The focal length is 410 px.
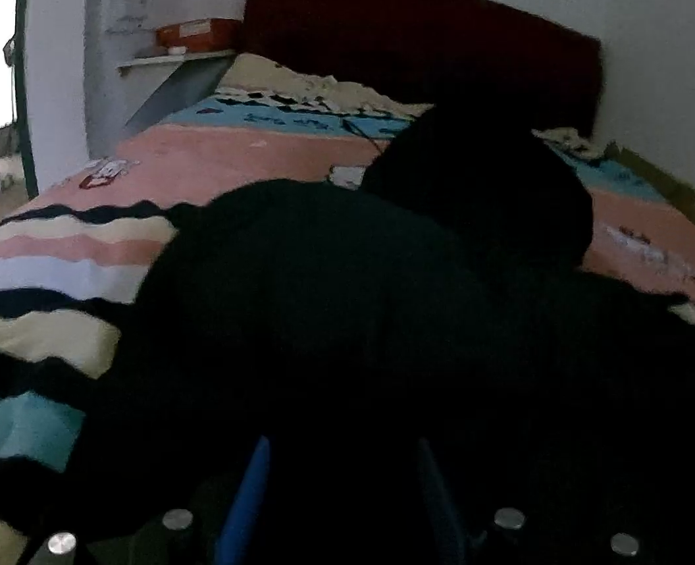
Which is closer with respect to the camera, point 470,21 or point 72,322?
point 72,322

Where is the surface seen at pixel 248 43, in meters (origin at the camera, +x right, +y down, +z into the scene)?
(-0.373, -0.939, 1.345)

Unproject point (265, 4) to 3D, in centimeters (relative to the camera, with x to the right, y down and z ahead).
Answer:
(-30.5, -108.8, 127.3)

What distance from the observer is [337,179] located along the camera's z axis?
1.976 ft

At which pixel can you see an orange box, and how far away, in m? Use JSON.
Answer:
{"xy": [195, 33], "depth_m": 1.175}

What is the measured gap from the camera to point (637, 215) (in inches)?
32.37

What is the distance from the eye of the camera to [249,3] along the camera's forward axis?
1272 mm

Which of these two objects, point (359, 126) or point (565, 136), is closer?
point (359, 126)

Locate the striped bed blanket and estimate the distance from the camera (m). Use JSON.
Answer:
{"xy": [21, 328], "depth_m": 0.232}

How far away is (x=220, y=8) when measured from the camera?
4.349 feet

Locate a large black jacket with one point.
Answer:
(317, 301)

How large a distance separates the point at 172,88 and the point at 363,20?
2.409 feet

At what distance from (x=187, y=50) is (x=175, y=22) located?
10.15 inches

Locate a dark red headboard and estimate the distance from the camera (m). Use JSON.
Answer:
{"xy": [416, 38], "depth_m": 1.331}

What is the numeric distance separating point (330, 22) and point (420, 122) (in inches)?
47.49

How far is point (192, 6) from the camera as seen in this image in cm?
130.8

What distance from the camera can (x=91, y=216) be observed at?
38.9cm

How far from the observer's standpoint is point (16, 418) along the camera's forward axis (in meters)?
0.17

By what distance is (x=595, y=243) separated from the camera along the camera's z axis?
23.32 inches

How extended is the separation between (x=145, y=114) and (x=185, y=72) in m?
0.20

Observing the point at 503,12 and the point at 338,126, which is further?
the point at 503,12
